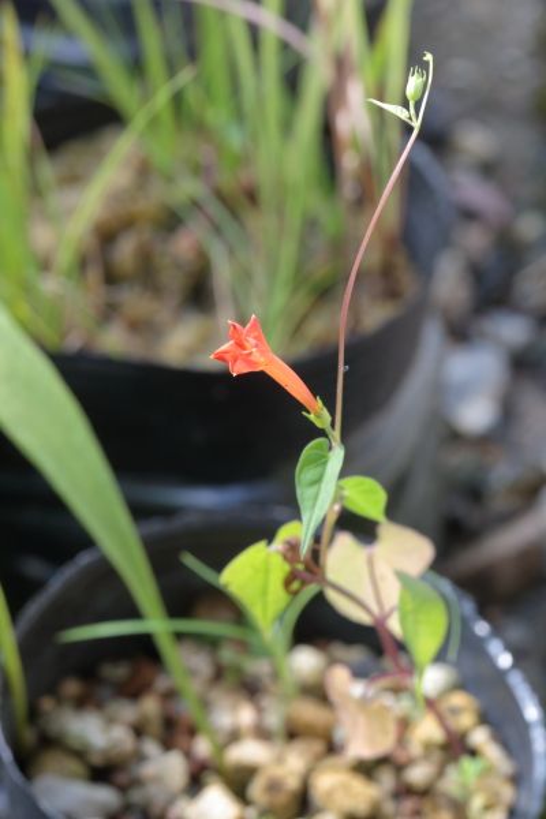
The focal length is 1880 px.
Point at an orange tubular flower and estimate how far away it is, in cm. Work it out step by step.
Pixel: (264, 361)
Opposite edges: (230, 336), (321, 408)
Size in the image = √((321 - 230)² + (408 - 336)²) = 116 px
Actual size ≈ 2.5 cm
Distance from the camera = focal length · actual size / size in the image = 1880 · 2.5 / 116 = 40.5 cm
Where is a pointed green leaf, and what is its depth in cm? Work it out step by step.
Pixel: (317, 485)
Opposite edges: (302, 554), (325, 438)
Size in the image = √((325 - 302)² + (554 - 438)²) = 118 px
Actual size ≈ 2.7 cm
Distance from the camera = focal length · actual size / size in the image = 1880 · 2.7 / 118 = 43.0 cm
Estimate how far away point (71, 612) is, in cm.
59.7
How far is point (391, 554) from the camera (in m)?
0.522
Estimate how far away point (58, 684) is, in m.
0.624
